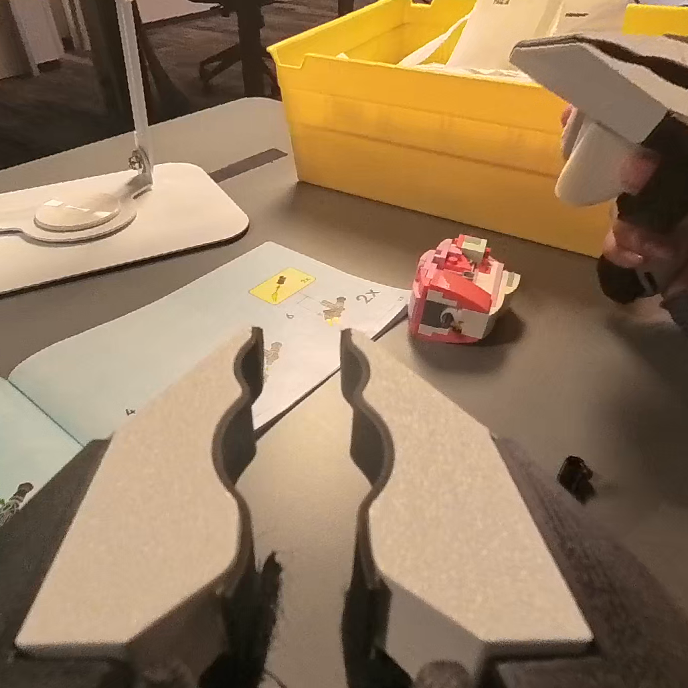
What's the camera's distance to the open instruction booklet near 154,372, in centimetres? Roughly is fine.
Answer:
27 centimetres
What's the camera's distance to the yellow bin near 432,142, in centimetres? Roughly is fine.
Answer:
38 centimetres
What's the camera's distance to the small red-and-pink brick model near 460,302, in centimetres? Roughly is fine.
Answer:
29 centimetres
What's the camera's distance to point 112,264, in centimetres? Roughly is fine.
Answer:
36 centimetres
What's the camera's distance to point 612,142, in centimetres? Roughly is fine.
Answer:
24 centimetres
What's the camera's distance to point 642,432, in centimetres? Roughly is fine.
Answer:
25 centimetres
